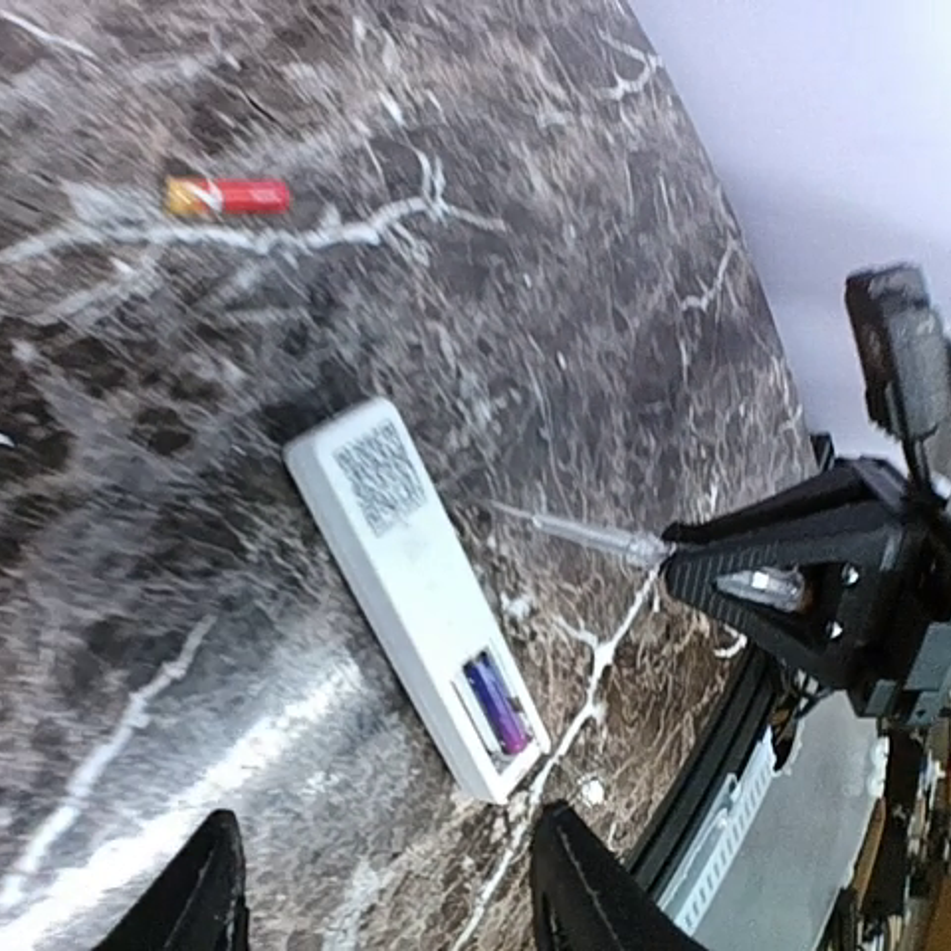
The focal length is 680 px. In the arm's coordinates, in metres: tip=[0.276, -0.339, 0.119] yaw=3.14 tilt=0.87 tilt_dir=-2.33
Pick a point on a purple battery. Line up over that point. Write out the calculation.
Purple battery: at (482, 674)
Spot straight below the gripper: (150, 728)
Offset right in the image ≈ 0.110 m
Offset up in the image ≈ 0.009 m
Image right, in the arm's axes = (cos(yaw), sin(yaw)) = (cos(3.14), sin(3.14)) = (-1.000, 0.002)
Image up, in the arm's axes = (-sin(yaw), cos(yaw)) = (-0.002, -1.000)
Move = offset right * image right + offset up * image up = 0.110 * (-1.000, 0.002) + 0.009 * (-0.002, -1.000) = (-0.110, -0.009) m
Goal = tip + move = (0.276, -0.339) + (-0.110, -0.009) = (0.166, -0.348) m
Length of the move = sqrt((-0.110)^2 + (-0.009)^2) = 0.110 m
Lined up before moving (within 0.02 m)? 0.110 >= 0.02, so no
